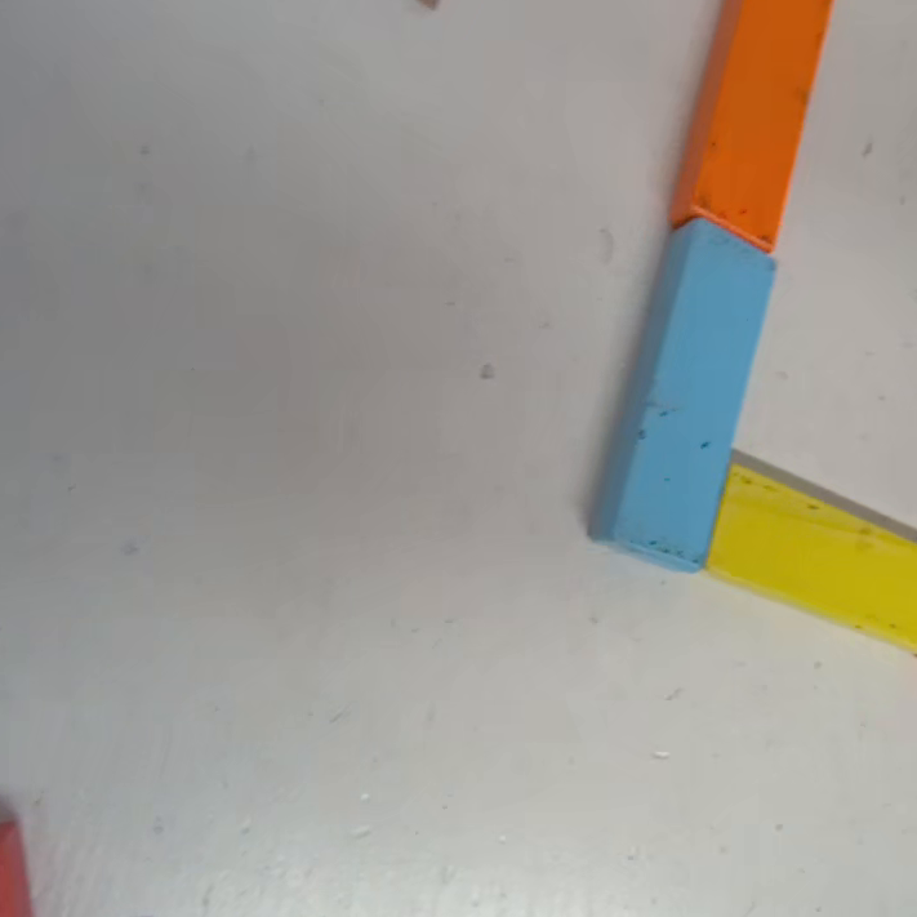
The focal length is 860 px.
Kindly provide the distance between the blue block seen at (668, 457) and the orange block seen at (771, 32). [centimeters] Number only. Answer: 12.1
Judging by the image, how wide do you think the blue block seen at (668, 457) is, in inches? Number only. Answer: 1.3
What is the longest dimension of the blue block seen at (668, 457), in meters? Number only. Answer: 0.087
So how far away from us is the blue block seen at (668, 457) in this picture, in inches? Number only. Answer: 9.0
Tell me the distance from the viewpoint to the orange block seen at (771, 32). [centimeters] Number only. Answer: 25.1
